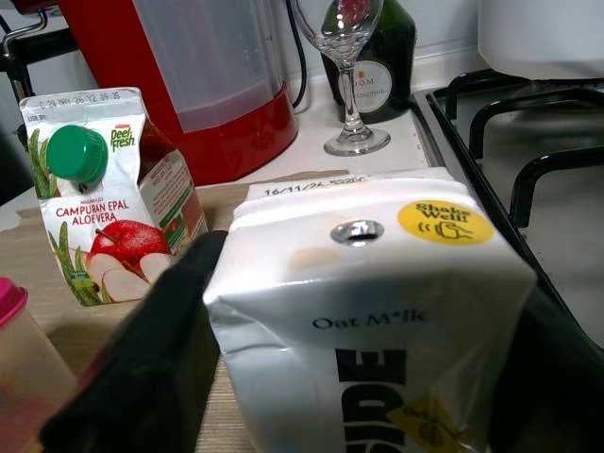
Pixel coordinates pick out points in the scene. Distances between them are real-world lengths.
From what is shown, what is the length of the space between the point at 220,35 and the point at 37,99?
0.548 feet

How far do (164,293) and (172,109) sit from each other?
292 mm

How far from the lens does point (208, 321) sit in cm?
6.4

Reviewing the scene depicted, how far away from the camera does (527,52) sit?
272mm

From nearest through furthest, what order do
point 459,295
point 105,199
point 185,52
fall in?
point 459,295 → point 105,199 → point 185,52

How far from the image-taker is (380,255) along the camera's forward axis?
0.055 m

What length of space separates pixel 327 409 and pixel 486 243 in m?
0.037

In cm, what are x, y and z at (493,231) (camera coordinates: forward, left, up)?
(5.9, -3.0, -0.1)

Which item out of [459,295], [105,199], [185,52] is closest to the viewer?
[459,295]

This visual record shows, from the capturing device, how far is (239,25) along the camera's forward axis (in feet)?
1.066

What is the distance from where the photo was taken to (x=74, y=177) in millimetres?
183

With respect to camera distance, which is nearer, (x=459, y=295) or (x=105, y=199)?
(x=459, y=295)

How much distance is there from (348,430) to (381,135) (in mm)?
331

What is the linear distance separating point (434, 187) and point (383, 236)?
1.9cm

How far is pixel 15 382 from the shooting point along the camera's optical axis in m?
0.134

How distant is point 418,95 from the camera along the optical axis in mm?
426

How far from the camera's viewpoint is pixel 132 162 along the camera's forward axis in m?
0.186

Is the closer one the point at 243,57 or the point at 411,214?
the point at 411,214

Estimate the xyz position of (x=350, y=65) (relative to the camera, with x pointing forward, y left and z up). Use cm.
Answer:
(33.4, -4.4, 13.8)

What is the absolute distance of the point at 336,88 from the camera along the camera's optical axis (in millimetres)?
405

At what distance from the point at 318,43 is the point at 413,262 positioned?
1.030ft

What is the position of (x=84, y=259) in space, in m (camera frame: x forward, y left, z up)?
(0.203, 0.115, -0.019)

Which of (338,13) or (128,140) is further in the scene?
(338,13)
